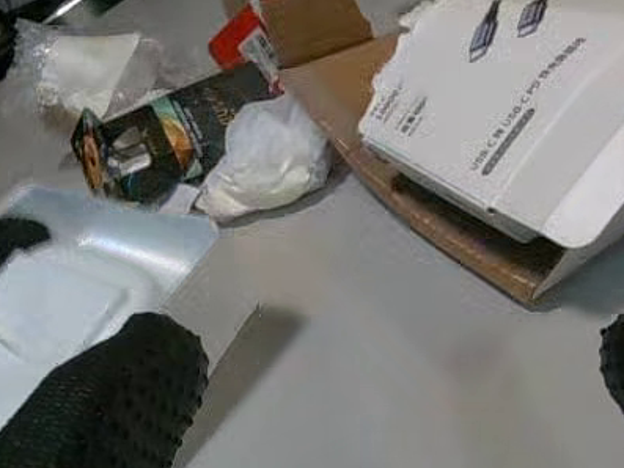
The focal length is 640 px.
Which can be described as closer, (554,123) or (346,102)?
(554,123)

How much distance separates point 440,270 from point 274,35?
0.140 metres

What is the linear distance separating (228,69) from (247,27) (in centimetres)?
4.9

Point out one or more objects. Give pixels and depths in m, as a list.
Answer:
- brown-and-white opened carton (547, 102): 0.158 m

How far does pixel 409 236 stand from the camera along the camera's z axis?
0.226 m

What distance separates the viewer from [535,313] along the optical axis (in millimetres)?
168

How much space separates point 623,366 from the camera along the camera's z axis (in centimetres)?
9.0

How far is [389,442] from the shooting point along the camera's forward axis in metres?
0.156

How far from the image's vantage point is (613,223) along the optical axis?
0.447ft

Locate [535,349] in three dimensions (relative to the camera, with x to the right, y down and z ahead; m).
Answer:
(0.057, 0.030, 0.158)

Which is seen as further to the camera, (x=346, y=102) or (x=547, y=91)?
(x=346, y=102)

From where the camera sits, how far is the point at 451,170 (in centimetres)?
17.4

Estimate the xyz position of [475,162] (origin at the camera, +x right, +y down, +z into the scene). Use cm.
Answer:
(4.3, -1.9, 16.8)

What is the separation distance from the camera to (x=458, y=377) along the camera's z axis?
163 millimetres

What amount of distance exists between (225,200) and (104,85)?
0.160 metres

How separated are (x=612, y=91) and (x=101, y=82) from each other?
1.011 feet

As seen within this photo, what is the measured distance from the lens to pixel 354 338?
19.4 cm
